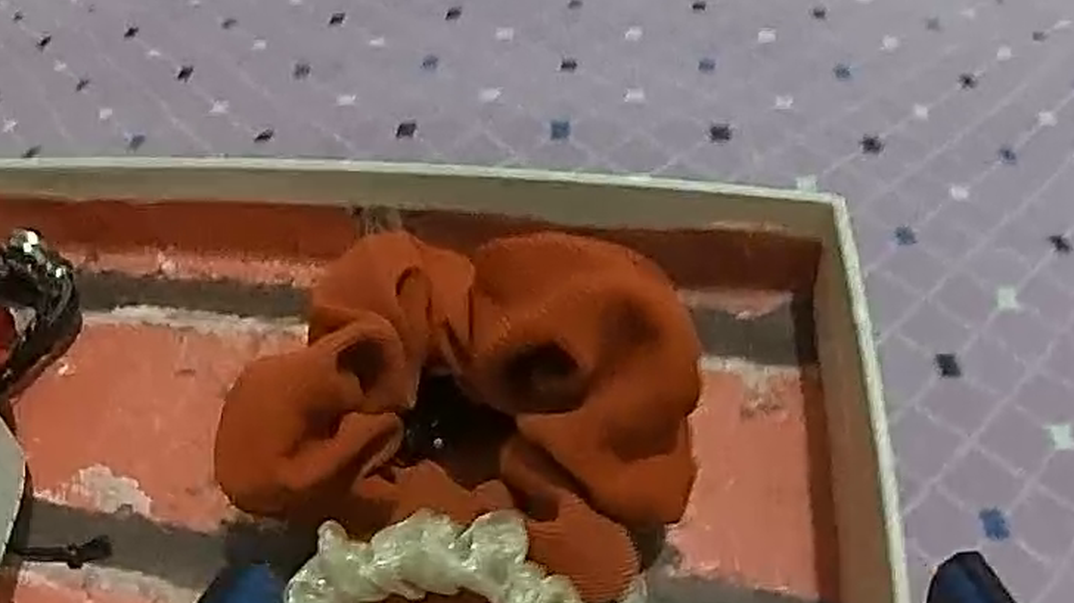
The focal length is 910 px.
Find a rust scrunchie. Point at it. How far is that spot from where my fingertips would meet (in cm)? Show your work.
Where the fingertips would meet: at (599, 576), depth ~ 12.9 cm
Rust scrunchie: at (567, 335), depth ~ 14.9 cm
Forward = object depth - fingertip depth = 14.9 - 12.9 = 2.0 cm
Right of the fingertips ~ -0.5 cm
Down from the fingertips ~ -3.5 cm
Straight-line distance = sqrt(forward**2 + right**2 + down**2) = sqrt(2.0**2 + (-0.5)**2 + (-3.5)**2) = 4.1 cm
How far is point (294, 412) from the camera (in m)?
0.16
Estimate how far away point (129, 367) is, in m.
0.22
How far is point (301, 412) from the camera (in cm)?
15.8
